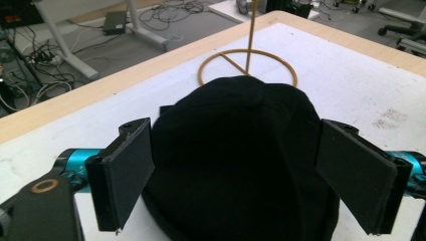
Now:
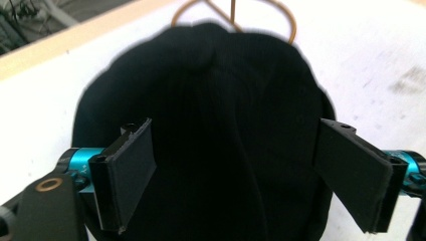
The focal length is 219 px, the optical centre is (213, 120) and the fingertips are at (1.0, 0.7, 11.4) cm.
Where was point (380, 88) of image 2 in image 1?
[366, 124]
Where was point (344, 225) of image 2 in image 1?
[351, 227]
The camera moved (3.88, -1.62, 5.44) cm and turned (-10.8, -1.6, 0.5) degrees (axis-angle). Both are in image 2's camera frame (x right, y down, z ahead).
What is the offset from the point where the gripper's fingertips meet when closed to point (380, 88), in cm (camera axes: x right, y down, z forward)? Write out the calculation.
In image 1: (366, 124)
Lens distortion: small
Without the rotation = (366, 124) rotated by (10.8, 1.6, -0.5) degrees = (378, 81)
Shift in y = 81 - 88 = -7 px, too small to triangulate
Estimated depth ≈ 21.8 cm
Right of the camera ≈ 16.8 cm
Down from the camera ≈ -3.2 cm
From the fingertips = (right, down, depth) - fingertips = (16.8, -3.2, 21.8) - (1.0, 0.7, 11.4) = (15.8, -3.9, 10.4) cm
Between the fingers? no
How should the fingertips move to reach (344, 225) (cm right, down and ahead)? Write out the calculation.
In image 1: (351, 227)
Lens distortion: small
Without the rotation = (351, 227) rotated by (10.8, 1.6, -0.5) degrees = (350, 180)
Shift in y = 180 - 225 = -45 px
Pixels from centre = 180 - 120 = 60 px
Depth = (focal length × move down - pixels from centre × move ahead) / shift = (219 × (-1.62) - 60 × 5.44) / (-45) = (-354.78 - 326.4) / (-45) = -681.18 / (-45) = 15.1 cm
Right of the camera = (x - centre x) × depth / focal length = (344 - 213) × 15.1 / 219 = 9.0 cm
Down from the camera = (y - centre y) × depth / focal length = (225 - 120) × 15.1 / 219 = 7.2 cm
From the fingertips = (right, down, depth) - fingertips = (9.0, 7.2, 15.1) - (1.0, 0.7, 11.4) = (8.0, 6.5, 3.7) cm
Between the fingers? no
